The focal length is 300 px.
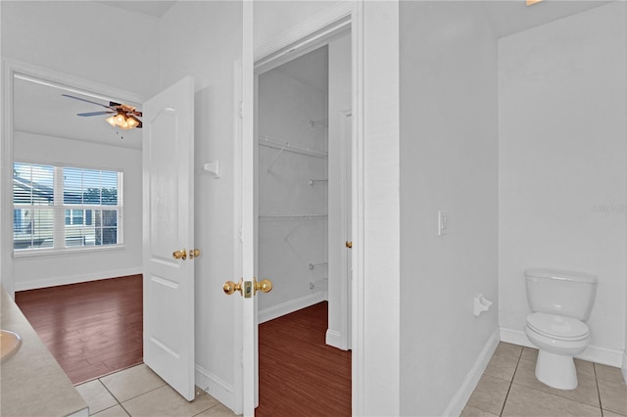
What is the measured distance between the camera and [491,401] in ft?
6.17

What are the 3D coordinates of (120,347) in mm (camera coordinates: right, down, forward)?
(-1633, 1176, 2584)

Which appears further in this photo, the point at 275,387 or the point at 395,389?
the point at 275,387

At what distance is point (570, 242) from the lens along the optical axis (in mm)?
2531

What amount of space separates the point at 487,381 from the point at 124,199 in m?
5.94

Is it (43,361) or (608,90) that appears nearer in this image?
(43,361)

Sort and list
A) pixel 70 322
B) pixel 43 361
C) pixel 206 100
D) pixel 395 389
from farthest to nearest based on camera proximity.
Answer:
pixel 70 322 > pixel 206 100 > pixel 395 389 > pixel 43 361

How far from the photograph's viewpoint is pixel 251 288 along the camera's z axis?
3.41ft

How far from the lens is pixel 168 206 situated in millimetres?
2098

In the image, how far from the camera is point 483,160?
236 centimetres

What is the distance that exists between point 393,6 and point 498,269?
256cm

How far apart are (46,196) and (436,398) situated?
18.9 ft

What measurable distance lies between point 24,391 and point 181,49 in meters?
2.29

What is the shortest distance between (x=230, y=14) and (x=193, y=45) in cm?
45

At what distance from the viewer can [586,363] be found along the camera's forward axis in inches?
93.5

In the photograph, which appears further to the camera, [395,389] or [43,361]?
[395,389]

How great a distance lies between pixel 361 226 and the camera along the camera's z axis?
1273mm

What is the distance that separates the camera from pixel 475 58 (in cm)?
216

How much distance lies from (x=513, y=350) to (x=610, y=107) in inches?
83.1

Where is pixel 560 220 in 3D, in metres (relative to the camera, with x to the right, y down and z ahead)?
(2.09, 0.10, 2.57)

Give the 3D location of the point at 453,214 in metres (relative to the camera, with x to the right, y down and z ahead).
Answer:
(0.78, 0.04, 1.69)

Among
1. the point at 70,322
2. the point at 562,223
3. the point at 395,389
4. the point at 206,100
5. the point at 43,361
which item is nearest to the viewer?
the point at 43,361

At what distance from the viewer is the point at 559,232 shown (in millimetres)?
2574
